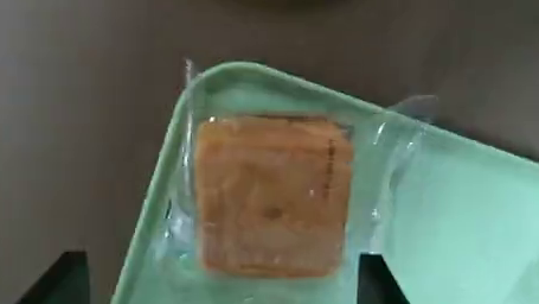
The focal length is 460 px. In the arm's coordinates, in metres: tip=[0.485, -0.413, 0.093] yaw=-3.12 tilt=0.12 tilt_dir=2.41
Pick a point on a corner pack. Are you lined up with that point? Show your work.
Corner pack: pixel (271, 194)
Spot straight below the gripper: (223, 196)
Gap right in the picture ~ 0.022 m
Gap up in the picture ~ 0.001 m
Picture right, in the arm's axes = (cos(yaw), sin(yaw)) = (cos(-3.12), sin(-3.12)) = (-1.000, -0.022)
Picture up, in the arm's axes = (-sin(yaw), cos(yaw)) = (0.022, -1.000)
Move = gap right * picture right + gap up * picture up = 0.022 * (-1.000, -0.022) + 0.001 * (0.022, -1.000) = (-0.022, -0.001) m
Goal = tip + move = (0.485, -0.413) + (-0.022, -0.001) = (0.463, -0.414) m
Length of the move = sqrt((-0.022)**2 + (-0.001)**2) = 0.022 m
Lined up (within 0.02 m)? 0.022 >= 0.02, so no
